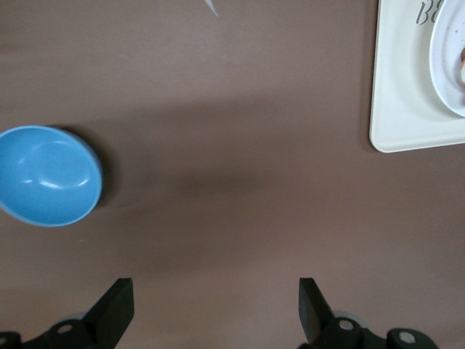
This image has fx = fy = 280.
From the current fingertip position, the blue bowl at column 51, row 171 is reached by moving 25 cm left, 5 cm up and 23 cm forward.
